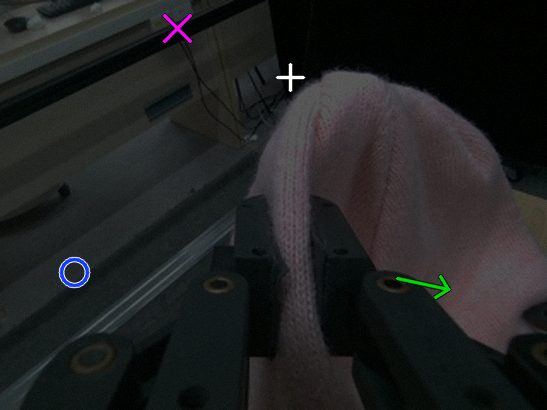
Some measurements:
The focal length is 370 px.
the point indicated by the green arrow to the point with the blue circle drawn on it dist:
1.370 meters
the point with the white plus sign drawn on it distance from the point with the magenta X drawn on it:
0.609 meters
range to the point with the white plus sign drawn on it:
1.448 meters
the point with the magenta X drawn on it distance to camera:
0.923 meters
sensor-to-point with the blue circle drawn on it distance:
1.285 meters
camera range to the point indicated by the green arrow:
0.197 meters
